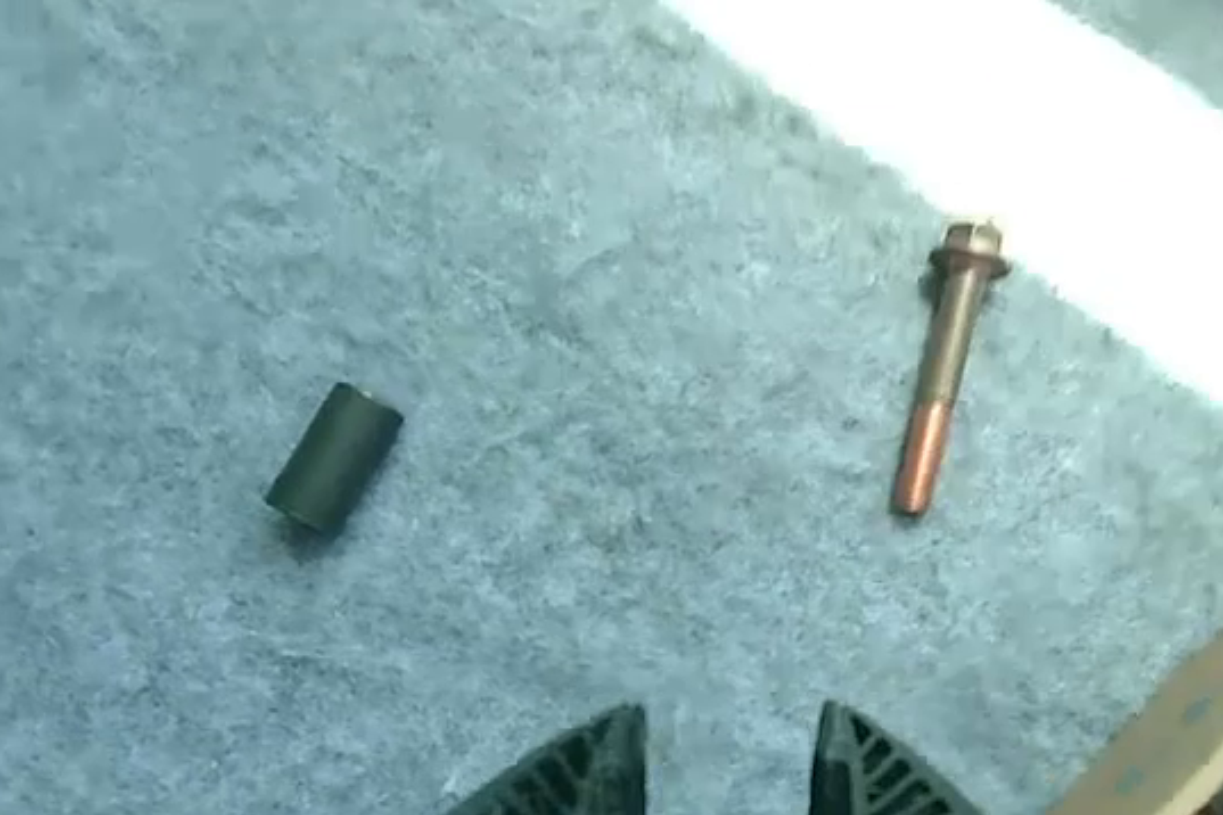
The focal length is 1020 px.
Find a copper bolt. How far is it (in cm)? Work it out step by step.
Position in the image: (944, 365)
Opposite edges: (931, 504), (976, 220)
Size in pixels = √((976 − 931)² + (504 − 220)²) = 288 px
Actual size ≈ 7.0 cm
Depth = focal length × actual size ÷ size in pixels = 1020 × 7.0 ÷ 288 = 24.8 cm
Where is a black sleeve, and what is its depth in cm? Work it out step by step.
Position in the image: (335, 456)
Opposite edges: (296, 523), (372, 399)
Size in pixels = √((372 − 296)² + (523 − 399)²) = 145 px
Actual size ≈ 3.3 cm
Depth = focal length × actual size ÷ size in pixels = 1020 × 3.3 ÷ 145 = 23.2 cm
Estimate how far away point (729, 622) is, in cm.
25.1
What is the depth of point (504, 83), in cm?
27.0
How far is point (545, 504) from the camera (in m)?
0.253
